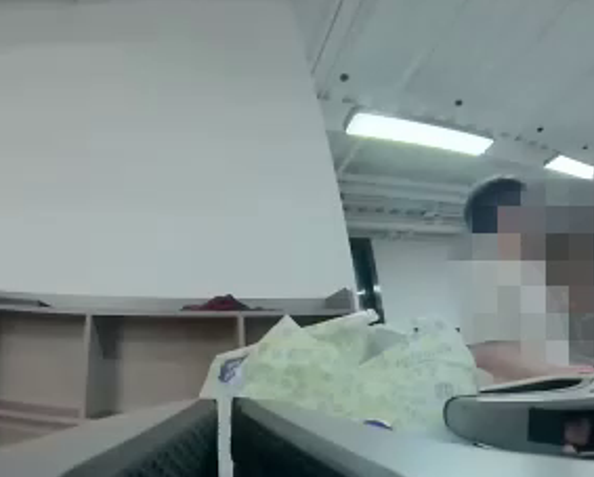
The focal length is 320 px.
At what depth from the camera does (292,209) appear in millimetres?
1011

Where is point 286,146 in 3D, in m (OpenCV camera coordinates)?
(-0.032, -0.333, 1.124)

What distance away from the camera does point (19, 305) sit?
1.770ft

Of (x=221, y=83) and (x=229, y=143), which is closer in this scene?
(x=229, y=143)

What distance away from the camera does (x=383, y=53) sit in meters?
2.029

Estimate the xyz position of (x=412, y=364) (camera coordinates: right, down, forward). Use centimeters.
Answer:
(7.6, 7.9, 19.6)

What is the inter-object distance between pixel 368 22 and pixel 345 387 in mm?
2215

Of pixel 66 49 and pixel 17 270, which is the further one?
pixel 66 49

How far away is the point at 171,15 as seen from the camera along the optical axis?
1330 millimetres

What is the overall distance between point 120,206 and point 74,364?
18.28 inches

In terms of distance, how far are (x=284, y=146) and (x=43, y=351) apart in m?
0.995

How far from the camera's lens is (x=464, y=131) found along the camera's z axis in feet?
8.393

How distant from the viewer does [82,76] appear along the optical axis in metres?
1.011

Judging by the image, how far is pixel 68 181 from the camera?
0.811 m

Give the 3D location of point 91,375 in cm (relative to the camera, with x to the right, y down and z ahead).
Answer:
(-45.8, 31.8, 58.6)

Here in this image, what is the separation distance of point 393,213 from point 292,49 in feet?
10.356

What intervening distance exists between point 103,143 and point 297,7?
144.7cm

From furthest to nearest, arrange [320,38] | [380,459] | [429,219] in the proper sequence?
1. [429,219]
2. [320,38]
3. [380,459]

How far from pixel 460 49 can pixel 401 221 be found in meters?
2.509

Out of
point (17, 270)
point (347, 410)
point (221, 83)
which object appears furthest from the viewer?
point (221, 83)

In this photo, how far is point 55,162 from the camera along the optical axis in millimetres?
823

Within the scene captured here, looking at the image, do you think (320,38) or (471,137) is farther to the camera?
(471,137)

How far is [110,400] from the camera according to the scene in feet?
2.010
